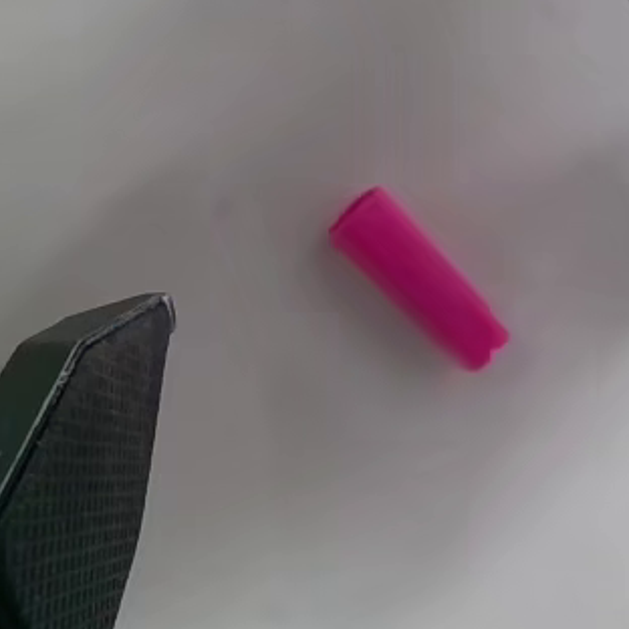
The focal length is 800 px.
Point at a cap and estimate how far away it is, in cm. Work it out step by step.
Position in the image: (420, 277)
Edges: (348, 206), (496, 354)
Apparent size = √((496 − 348)² + (354 − 206)²) = 209 px
True size ≈ 3.5 cm
Depth = focal length × true size / apparent size = 800 × 3.5 / 209 = 13.4 cm
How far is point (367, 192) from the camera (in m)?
0.14
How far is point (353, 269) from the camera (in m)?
0.14
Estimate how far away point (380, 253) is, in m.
0.13
